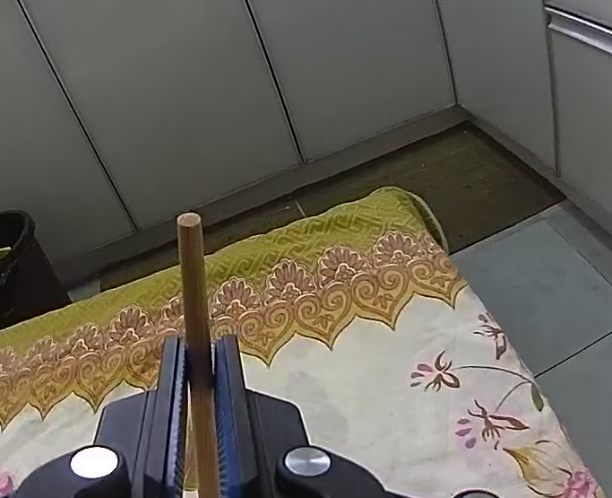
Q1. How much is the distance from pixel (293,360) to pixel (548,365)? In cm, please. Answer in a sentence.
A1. It's about 47.7 cm.

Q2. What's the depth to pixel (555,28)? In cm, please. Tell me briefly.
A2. 76.8 cm.

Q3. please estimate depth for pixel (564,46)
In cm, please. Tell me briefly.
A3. Estimated at 77.0 cm.

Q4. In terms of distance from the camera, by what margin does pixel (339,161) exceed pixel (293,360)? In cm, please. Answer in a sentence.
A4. Pixel (339,161) sits 75.5 cm further back.

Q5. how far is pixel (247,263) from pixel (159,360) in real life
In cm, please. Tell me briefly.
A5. Approximately 15.2 cm.

